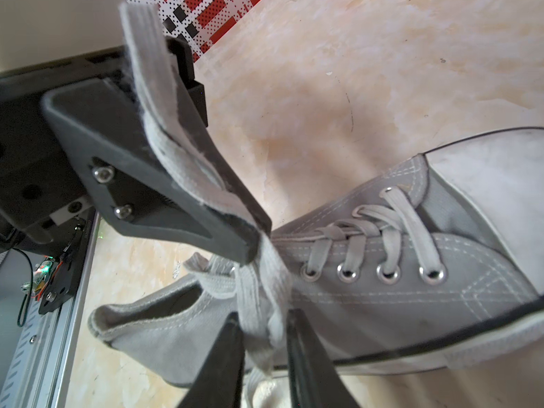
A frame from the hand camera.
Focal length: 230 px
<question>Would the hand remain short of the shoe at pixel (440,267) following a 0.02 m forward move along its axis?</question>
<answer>No</answer>
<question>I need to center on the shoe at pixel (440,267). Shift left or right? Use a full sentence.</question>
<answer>With the gripper as reference, the shoe at pixel (440,267) sits to the right.</answer>
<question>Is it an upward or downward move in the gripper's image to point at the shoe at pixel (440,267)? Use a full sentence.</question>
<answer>In my own camera frame, to point at the shoe at pixel (440,267) I have to go up.</answer>
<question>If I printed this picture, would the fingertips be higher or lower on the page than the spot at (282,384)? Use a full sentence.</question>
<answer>The fingertips are higher in the picture.</answer>
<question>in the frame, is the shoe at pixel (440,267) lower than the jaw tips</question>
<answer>No.</answer>
